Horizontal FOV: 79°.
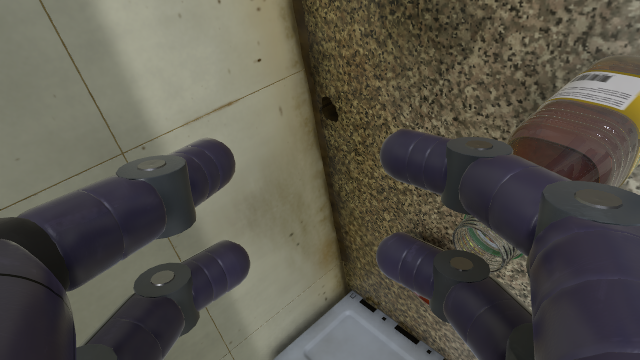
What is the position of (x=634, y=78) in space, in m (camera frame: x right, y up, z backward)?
(0.212, 0.068, -0.263)

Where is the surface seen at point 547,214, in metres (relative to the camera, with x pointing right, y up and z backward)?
(0.049, -0.007, -0.085)

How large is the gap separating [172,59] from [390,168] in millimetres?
425

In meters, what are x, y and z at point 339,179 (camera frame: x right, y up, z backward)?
(0.036, 0.001, -0.716)

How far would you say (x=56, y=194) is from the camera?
449 mm

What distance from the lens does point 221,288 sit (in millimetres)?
147

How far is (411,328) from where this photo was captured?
792 millimetres

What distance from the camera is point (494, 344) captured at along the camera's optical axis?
11.1cm

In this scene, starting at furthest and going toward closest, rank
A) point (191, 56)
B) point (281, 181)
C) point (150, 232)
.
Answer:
point (281, 181)
point (191, 56)
point (150, 232)

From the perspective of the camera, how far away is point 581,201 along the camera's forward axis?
0.083 m

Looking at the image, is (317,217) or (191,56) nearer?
(191,56)

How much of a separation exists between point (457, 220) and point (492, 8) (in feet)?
0.906

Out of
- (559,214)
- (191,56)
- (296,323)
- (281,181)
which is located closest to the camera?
(559,214)

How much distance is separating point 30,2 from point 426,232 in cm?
55.4

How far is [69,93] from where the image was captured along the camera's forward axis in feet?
1.386

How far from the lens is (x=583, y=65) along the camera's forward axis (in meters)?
0.324

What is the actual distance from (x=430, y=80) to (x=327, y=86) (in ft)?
0.639

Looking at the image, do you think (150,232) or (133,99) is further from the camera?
(133,99)

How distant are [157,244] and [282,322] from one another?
1.199ft

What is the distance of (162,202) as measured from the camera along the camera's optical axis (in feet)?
0.352

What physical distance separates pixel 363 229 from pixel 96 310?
1.468 feet

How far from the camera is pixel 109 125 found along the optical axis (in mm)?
460

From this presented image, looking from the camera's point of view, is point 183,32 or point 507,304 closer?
point 507,304
